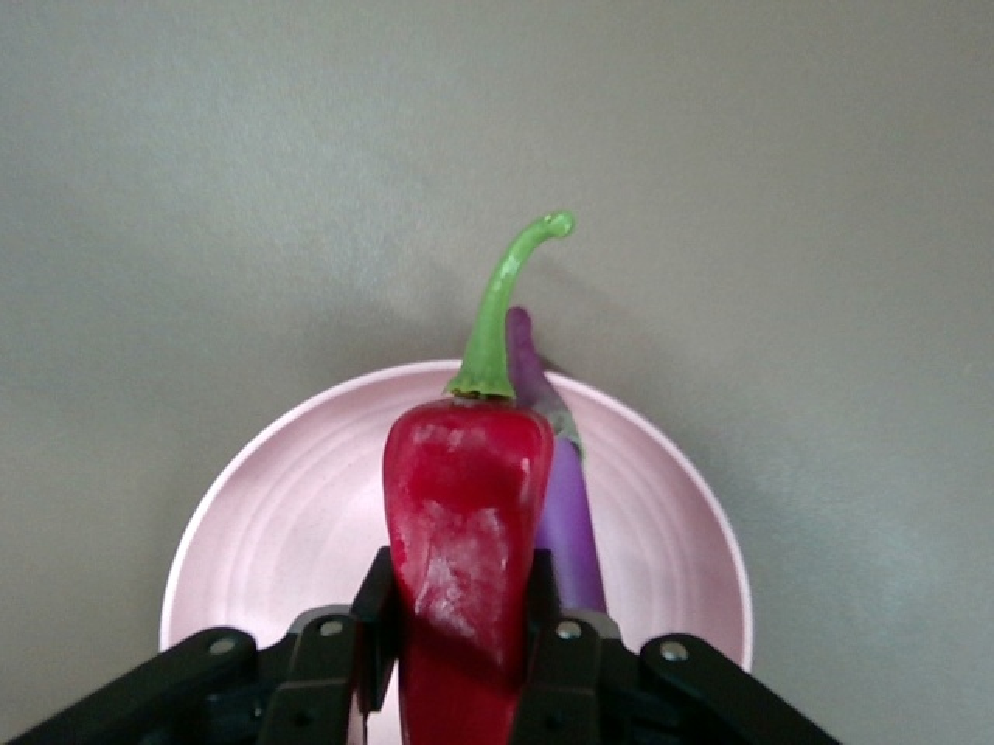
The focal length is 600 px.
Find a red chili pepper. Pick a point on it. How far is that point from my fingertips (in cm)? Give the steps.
Where the fingertips would meet: pixel (464, 606), depth ≈ 16.4 cm
Red chili pepper: pixel (468, 457), depth ≈ 12.8 cm
Ahead = object depth − fingertip depth = 12.8 − 16.4 = -3.6 cm
Right of the fingertips ≈ 0.3 cm
Down from the fingertips ≈ -4.6 cm
Distance = √(ahead² + right² + down²) = √((-3.6)² + 0.3² + (-4.6)²) = 5.8 cm
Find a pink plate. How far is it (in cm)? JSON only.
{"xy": [284, 534], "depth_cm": 21.1}
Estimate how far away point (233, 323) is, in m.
0.213
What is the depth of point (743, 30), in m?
0.213
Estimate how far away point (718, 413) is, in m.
0.227
